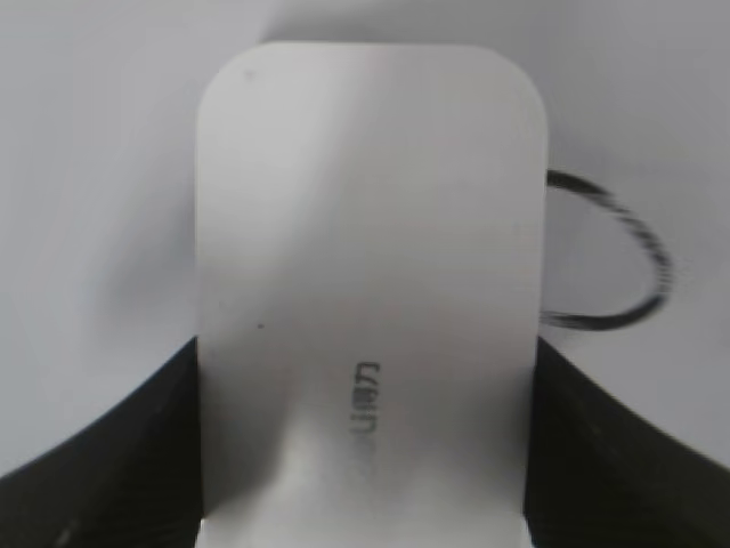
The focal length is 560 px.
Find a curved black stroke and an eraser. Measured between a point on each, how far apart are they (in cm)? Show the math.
Curved black stroke: at (643, 312), depth ~ 13.4 cm
Eraser: at (365, 228), depth ~ 9.4 cm
Gap across the image ~ 6.8 cm
Depth gap = 13.4 - 9.4 = 4.0 cm
Straight-line distance = sqrt(gap across the image**2 + depth gap**2) = sqrt(6.8**2 + 4.0**2) = 7.9 cm
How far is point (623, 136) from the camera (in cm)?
12.6
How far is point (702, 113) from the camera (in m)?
0.12
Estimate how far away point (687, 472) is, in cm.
7.1
